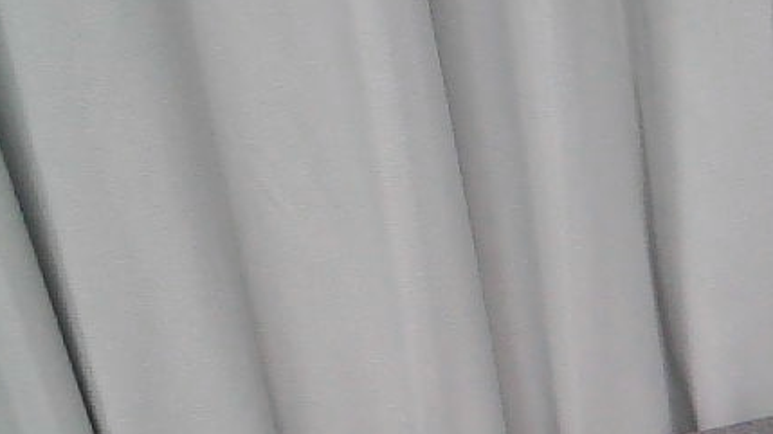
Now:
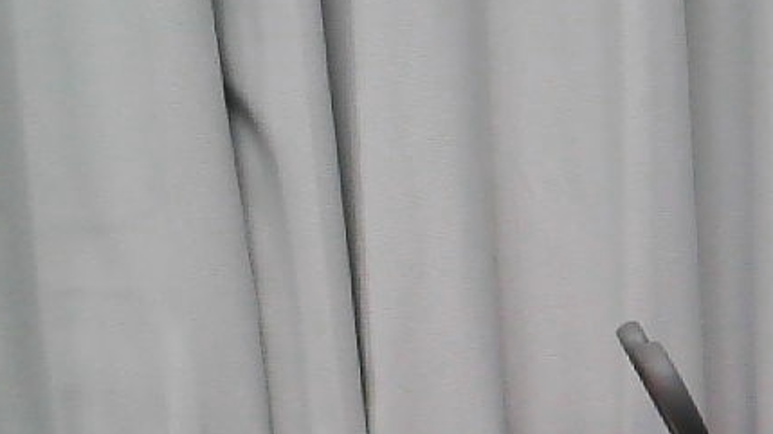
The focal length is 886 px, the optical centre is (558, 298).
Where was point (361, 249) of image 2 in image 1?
[72, 307]
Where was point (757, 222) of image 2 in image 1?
[535, 217]
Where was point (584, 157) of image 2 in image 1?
[334, 165]
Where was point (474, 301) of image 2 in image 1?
[227, 345]
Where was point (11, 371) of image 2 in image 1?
out of view
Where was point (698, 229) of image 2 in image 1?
[473, 230]
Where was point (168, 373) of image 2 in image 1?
out of view
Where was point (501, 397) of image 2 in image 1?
out of view
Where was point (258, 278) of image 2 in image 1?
out of view
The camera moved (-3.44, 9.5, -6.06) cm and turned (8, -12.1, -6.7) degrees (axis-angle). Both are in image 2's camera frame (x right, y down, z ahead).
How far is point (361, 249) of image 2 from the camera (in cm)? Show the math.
Match in image 1: (72, 307)
Lens distortion: small
Corrected for the turn = (72, 307) rotated by (-8, 12.1, 6.7) degrees = (286, 384)
Parallax in y = 384 − 249 = 135 px
Pixels from centre = 384 − 298 = 86 px
Depth = (focal length × move down − pixels from centre × move ahead) / parallax = (886 × 9.5 − 86 × (-6.06)) / 135 = (8417 − (-521.16)) / 135 = 8938.16 / 135 = 66.2 cm
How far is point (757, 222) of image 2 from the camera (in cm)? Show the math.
Match in image 1: (535, 217)
Lens distortion: small
Corrected for the turn = (535, 217) rotated by (-8, 12.1, 6.7) degrees = (726, 350)
Parallax in y = 350 − 222 = 128 px
Pixels from centre = 350 − 298 = 52 px
Depth = (focal length × move down − pixels from centre × move ahead) / parallax = (886 × 9.5 − 52 × (-6.06)) / 128 = (8417 − (-315.12)) / 128 = 8732.12 / 128 = 68.2 cm
